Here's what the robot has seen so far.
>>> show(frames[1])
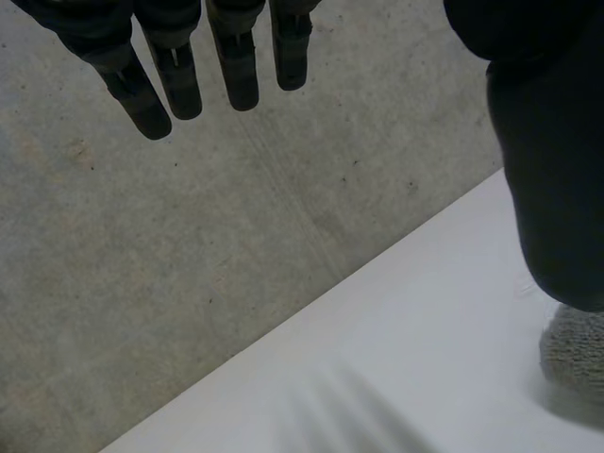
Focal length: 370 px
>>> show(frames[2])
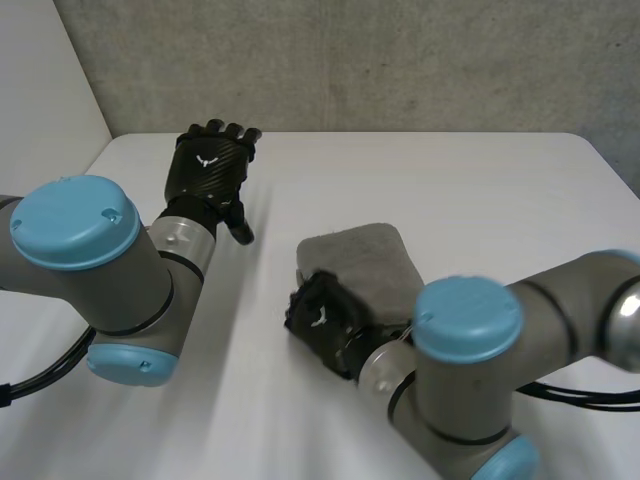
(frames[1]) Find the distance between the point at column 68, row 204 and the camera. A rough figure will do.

approx. 22 in

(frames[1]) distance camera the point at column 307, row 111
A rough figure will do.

approx. 26 in

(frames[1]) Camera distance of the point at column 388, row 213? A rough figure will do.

approx. 27 in

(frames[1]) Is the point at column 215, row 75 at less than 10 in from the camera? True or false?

false

